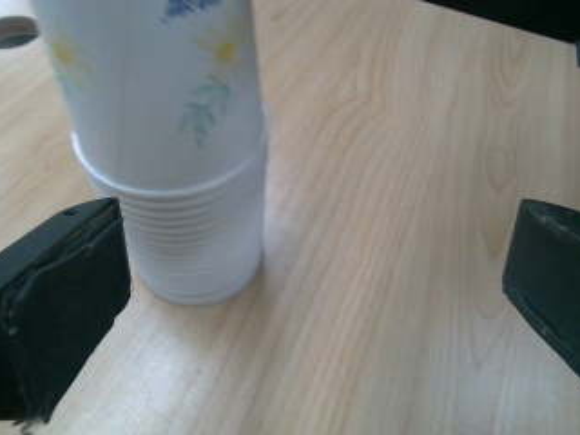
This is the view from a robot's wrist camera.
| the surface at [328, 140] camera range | 29 centimetres. |
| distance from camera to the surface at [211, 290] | 20 centimetres. |
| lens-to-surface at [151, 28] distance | 9 centimetres. |
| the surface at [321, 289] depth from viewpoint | 22 centimetres. |
